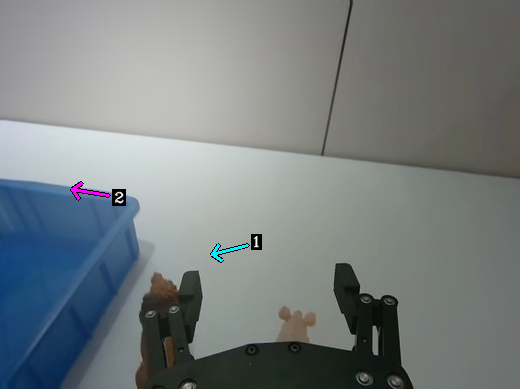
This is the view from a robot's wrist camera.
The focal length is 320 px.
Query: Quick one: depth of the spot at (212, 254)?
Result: about 37.0 centimetres
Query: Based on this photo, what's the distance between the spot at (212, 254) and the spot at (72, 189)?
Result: about 16.6 centimetres
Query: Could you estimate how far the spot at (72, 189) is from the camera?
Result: about 33.5 centimetres
